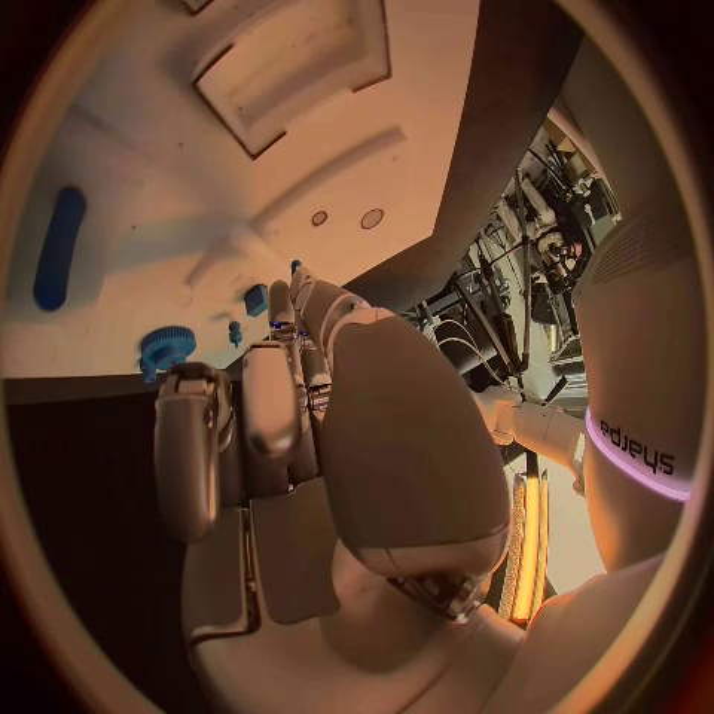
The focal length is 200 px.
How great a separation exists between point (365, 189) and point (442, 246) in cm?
23.0

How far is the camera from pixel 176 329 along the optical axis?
150 millimetres

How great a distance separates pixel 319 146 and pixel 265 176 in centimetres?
3.4

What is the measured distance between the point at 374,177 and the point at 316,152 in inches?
2.01

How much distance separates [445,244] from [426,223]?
0.11 metres

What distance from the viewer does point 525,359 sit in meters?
0.55

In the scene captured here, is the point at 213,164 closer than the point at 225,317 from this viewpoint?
Yes

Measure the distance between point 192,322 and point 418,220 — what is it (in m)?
0.26

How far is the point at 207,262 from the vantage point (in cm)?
11.8

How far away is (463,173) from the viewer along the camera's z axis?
0.503 ft

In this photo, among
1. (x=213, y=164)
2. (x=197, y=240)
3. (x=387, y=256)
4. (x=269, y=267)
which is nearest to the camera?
(x=213, y=164)

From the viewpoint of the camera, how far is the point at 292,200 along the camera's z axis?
11.3 centimetres

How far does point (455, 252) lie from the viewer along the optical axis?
35.5 cm

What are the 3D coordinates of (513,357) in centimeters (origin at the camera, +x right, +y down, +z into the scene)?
(57.3, 0.7, 56.6)

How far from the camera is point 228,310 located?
181 mm

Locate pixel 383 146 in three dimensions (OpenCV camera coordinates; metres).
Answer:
(0.021, -0.110, 0.103)

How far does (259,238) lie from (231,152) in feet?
0.20

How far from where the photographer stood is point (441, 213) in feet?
0.69

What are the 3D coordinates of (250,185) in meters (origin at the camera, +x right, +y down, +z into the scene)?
(-0.058, -0.079, 0.090)

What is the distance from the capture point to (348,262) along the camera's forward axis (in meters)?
0.22

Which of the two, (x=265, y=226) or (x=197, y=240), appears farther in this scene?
(x=265, y=226)

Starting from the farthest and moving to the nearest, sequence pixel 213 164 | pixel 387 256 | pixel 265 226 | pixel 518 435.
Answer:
pixel 518 435 > pixel 387 256 > pixel 265 226 > pixel 213 164

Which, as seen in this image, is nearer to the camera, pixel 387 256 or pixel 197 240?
pixel 197 240
